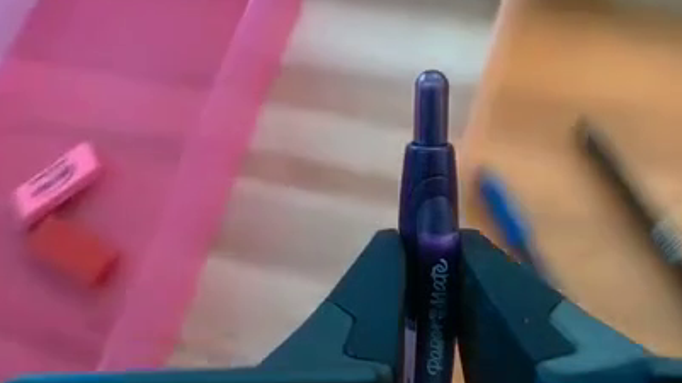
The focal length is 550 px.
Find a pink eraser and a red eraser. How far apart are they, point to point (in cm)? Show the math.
Pink eraser: at (67, 177), depth ≈ 29.4 cm
Red eraser: at (67, 245), depth ≈ 27.9 cm
Difference across the image ≈ 3.5 cm
Depth difference = 29.4 - 27.9 = 1.5 cm
Distance = √(difference across the image² + depth difference²) = √(3.5² + 1.5²) = 3.8 cm
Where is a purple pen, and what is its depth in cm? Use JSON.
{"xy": [429, 176], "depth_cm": 10.1}
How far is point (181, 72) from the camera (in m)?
0.33
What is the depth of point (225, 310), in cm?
27.3
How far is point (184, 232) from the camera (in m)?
0.25
